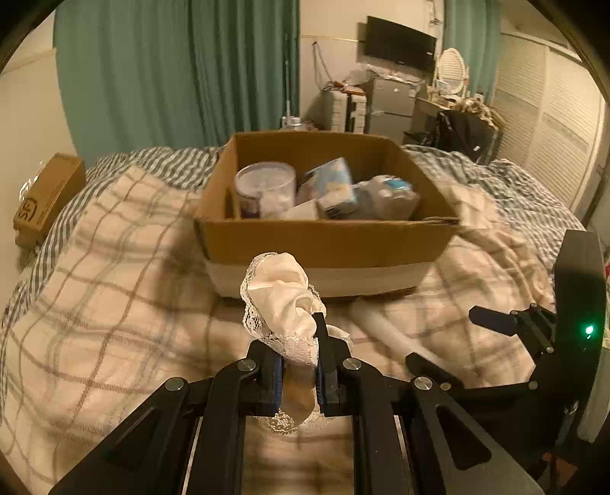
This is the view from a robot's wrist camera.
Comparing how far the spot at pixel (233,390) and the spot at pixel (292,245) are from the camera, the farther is the spot at pixel (292,245).
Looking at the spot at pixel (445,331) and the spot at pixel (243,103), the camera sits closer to the spot at pixel (445,331).
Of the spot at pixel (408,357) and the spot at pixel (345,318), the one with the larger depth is the spot at pixel (345,318).
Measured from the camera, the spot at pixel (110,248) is 20.1 cm away.
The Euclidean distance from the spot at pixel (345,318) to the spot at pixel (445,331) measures 11.2 cm.
